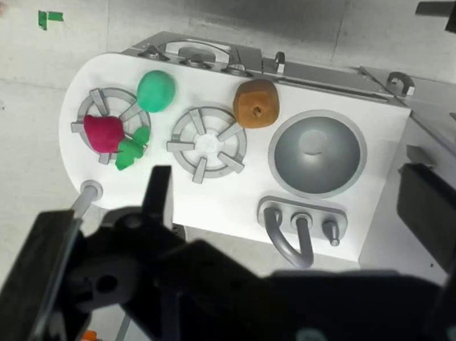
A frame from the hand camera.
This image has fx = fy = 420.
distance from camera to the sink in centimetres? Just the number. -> 73.5
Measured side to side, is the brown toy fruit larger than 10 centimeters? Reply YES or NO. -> NO
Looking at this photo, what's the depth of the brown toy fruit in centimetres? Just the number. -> 64.6
